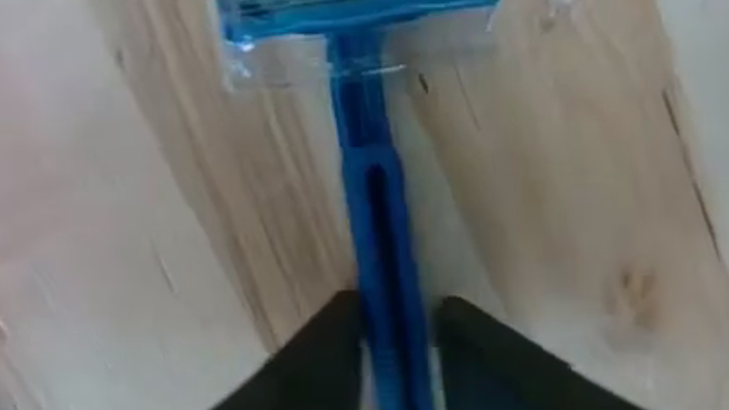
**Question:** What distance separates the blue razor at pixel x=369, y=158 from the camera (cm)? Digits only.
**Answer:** 8.7

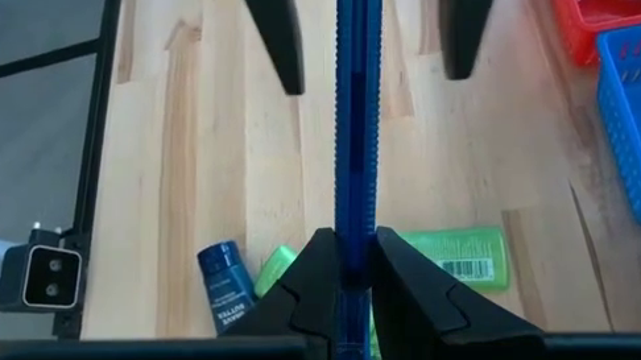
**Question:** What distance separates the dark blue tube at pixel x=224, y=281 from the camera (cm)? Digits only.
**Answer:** 28.5

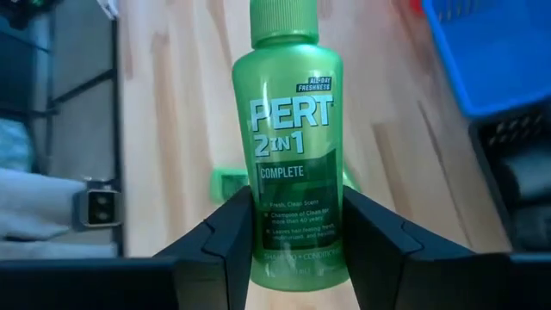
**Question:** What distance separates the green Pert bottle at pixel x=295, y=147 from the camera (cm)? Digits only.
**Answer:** 8.6

